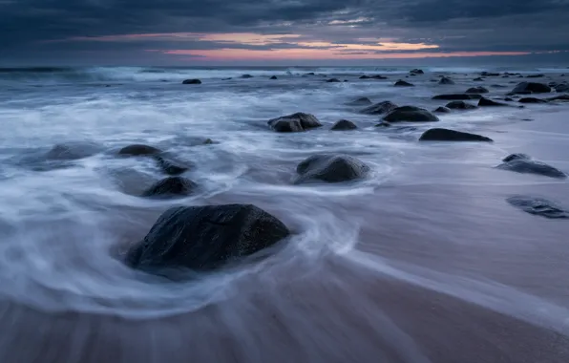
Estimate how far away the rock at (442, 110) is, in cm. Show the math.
Opposite edges: (433, 110), (450, 111)
True span ~ 39.0 cm
Apparent span = sqrt((450 - 433)**2 + (111 - 110)**2) = 17 px
Focal length ~ 440 px
Distance from the camera = focal length * true span / apparent span = 440 * 39.0 / 17 = 1009.4 cm
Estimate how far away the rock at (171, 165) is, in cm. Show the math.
Opposite edges: (155, 158), (187, 170)
True span ~ 37.9 cm
Apparent span = sqrt((187 - 155)**2 + (170 - 158)**2) = 34 px
Distance from the camera = focal length * true span / apparent span = 440 * 37.9 / 34 = 490.5 cm
